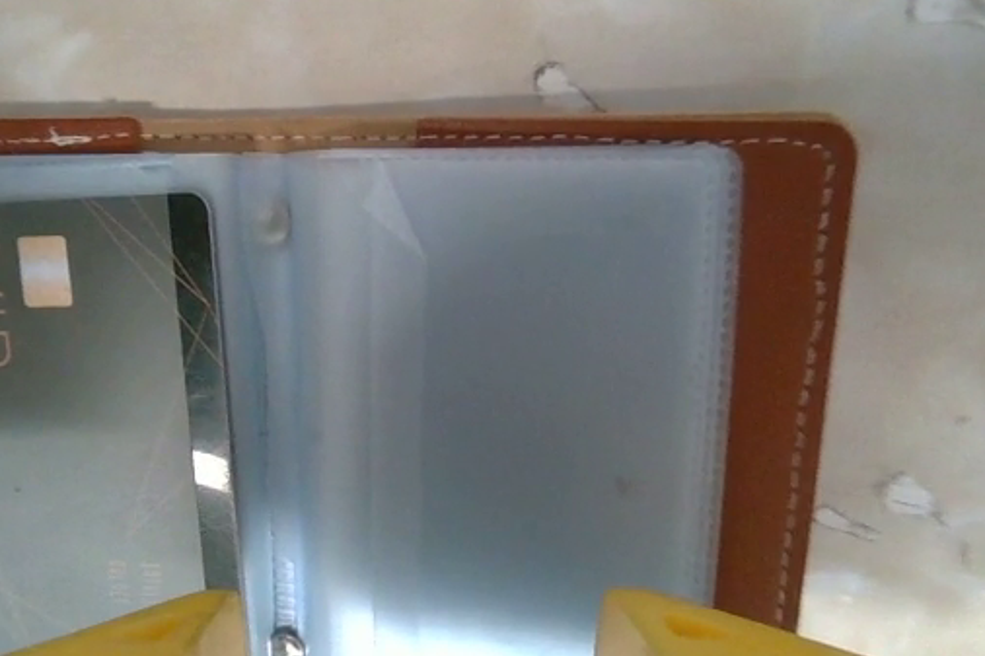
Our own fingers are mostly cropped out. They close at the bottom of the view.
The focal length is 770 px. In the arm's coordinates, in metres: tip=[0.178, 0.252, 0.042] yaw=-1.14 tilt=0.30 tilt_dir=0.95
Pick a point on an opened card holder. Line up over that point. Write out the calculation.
Opened card holder: pixel (573, 429)
Where the gripper would land: (441, 552)
Error right in the image: about 0.019 m
Error up in the image: about 0.019 m
Image right, in the arm's axes = (cos(yaw), sin(yaw)) = (cos(-1.14), sin(-1.14)) = (0.418, -0.909)
Image up, in the arm's axes = (-sin(yaw), cos(yaw)) = (0.909, 0.418)
Move = error right * image right + error up * image up = 0.019 * (0.418, -0.909) + 0.019 * (0.909, 0.418) = (0.025, -0.009) m
New position = tip + move = (0.178, 0.252) + (0.025, -0.009) = (0.203, 0.243) m
Distance to move = sqrt(0.025^2 + (-0.009)^2) = 0.027 m
Lined up already (within 0.02 m)? 0.027 >= 0.02, so no
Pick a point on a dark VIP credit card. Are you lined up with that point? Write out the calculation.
Dark VIP credit card: pixel (47, 347)
Where the gripper would land: (441, 552)
Error right in the image: about -0.063 m
Error up in the image: about 0.029 m
Image right, in the arm's axes = (cos(yaw), sin(yaw)) = (cos(-1.14), sin(-1.14)) = (0.418, -0.909)
Image up, in the arm's axes = (-sin(yaw), cos(yaw)) = (0.909, 0.418)
Move = error right * image right + error up * image up = -0.063 * (0.418, -0.909) + 0.029 * (0.909, 0.418) = (0.000, 0.069) m
New position = tip + move = (0.178, 0.252) + (0.000, 0.069) = (0.178, 0.321) m
Distance to move = sqrt(0.000^2 + 0.069^2) = 0.069 m
Lined up (within 0.02 m)? 0.069 >= 0.02, so no
